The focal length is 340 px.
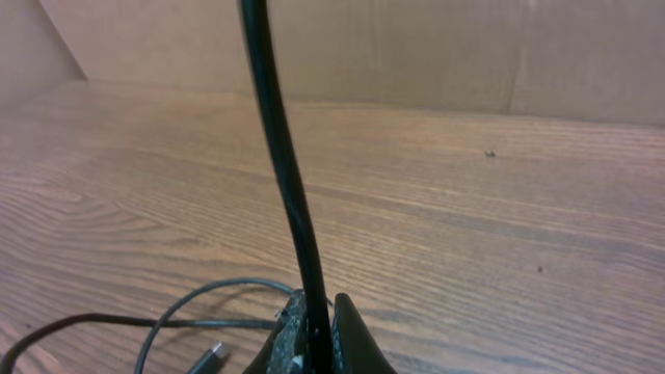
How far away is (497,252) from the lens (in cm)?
23.2

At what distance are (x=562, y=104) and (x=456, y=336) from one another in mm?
265

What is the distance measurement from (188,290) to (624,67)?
0.407 meters

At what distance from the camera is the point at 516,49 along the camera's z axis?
1.044 feet

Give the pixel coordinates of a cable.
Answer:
(272, 124)

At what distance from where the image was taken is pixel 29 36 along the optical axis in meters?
0.679

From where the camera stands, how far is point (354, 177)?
32.1cm

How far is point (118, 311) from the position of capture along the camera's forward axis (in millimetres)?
249

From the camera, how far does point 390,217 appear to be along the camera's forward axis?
274mm

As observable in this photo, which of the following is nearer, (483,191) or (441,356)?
(441,356)

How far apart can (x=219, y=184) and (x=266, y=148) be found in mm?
70

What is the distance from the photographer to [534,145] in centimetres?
31.1

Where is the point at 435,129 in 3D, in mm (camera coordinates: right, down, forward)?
(113, -60, 359)

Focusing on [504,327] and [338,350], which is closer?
[338,350]

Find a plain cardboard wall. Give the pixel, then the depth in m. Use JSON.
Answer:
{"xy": [417, 52], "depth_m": 0.363}

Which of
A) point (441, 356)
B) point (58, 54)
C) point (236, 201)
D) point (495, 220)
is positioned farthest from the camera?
point (58, 54)

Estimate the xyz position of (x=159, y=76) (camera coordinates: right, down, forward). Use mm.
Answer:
(-303, -194, 598)

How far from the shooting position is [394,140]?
0.355 m

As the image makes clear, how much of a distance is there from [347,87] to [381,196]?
194 mm
